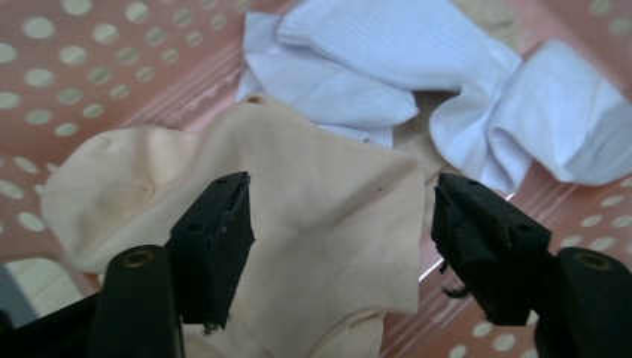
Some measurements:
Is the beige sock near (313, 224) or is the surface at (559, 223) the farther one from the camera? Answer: surface at (559, 223)
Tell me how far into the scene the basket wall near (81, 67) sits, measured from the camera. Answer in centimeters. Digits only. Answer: 13.2
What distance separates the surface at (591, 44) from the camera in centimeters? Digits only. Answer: 18.7
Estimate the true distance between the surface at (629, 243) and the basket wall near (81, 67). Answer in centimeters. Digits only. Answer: 23.4
